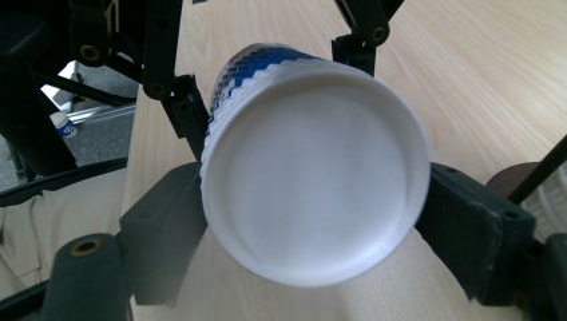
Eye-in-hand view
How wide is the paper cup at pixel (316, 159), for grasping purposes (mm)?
Somewhere near 54 mm.
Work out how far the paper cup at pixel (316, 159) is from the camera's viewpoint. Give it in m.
Depth: 0.066 m.
